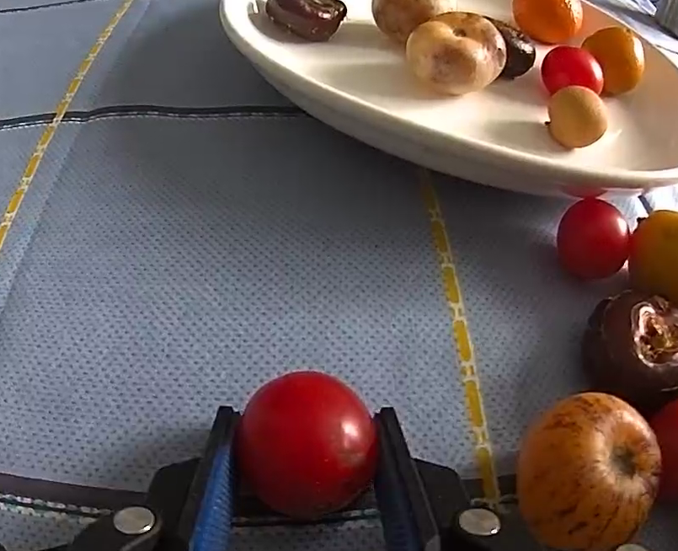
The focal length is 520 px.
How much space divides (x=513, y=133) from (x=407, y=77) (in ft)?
0.187

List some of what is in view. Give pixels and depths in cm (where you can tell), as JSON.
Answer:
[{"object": "red tomato", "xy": [309, 444], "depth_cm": 9.7}, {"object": "white plate", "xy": [642, 164]}, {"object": "tablecloth", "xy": [77, 265], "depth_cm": 15.4}]

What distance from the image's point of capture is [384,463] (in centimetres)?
9.8

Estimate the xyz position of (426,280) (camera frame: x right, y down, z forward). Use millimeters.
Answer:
(28, 2, 164)

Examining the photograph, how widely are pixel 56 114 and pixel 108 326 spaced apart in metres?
0.129

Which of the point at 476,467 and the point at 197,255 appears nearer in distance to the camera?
the point at 476,467

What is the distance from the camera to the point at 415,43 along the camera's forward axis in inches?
8.26

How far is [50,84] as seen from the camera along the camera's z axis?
0.736 feet

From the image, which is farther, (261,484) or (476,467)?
(476,467)

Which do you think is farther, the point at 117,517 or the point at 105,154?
the point at 105,154

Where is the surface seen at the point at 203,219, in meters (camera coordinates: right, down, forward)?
(-0.046, -0.019, 0.172)

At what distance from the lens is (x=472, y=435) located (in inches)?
5.19

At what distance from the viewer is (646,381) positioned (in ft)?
0.415

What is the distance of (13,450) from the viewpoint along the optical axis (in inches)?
4.43

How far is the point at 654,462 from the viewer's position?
0.102 m

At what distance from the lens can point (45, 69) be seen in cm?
23.5

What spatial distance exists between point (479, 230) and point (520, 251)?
0.016 meters

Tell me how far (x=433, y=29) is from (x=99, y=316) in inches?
6.94
